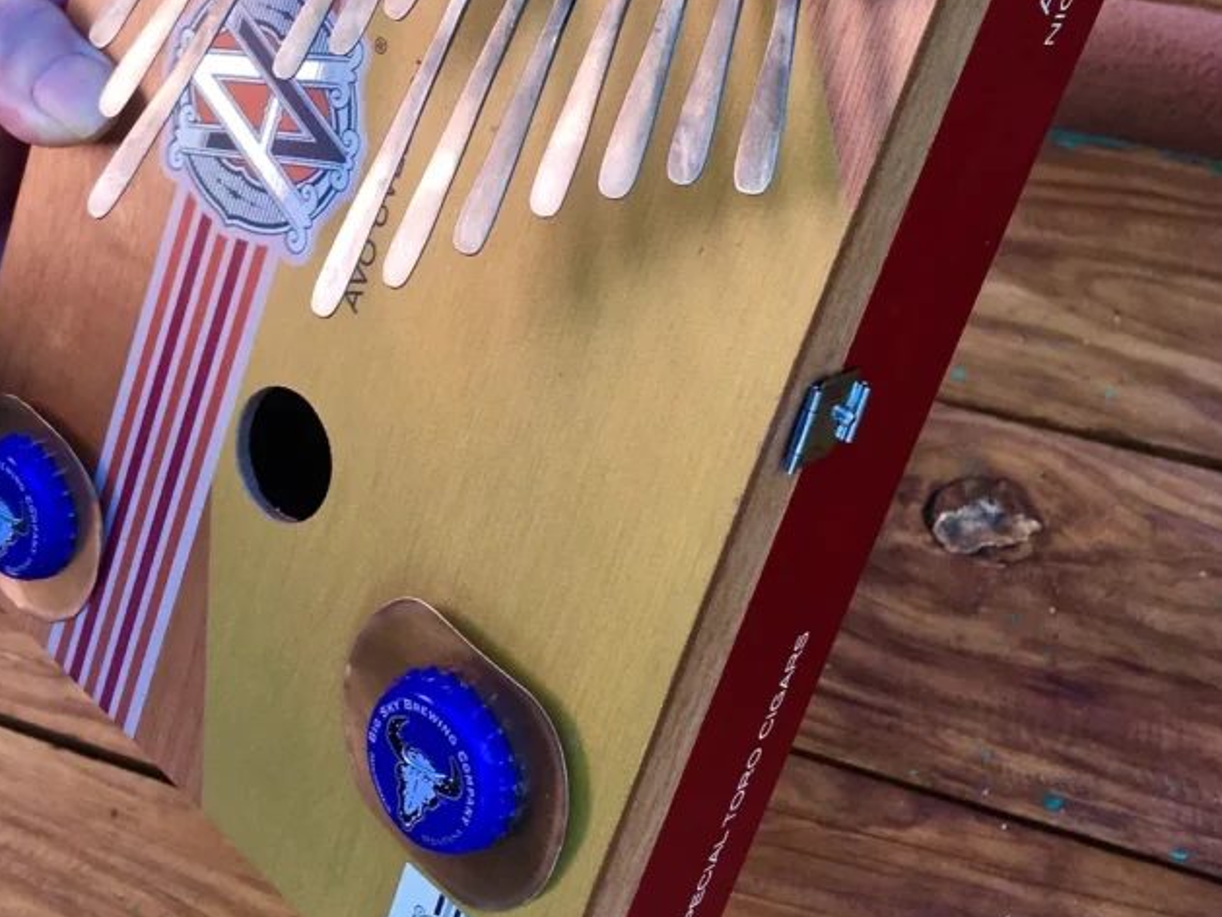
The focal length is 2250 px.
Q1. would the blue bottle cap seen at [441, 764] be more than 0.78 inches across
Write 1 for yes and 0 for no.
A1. 1

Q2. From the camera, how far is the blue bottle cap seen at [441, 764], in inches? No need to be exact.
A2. 15

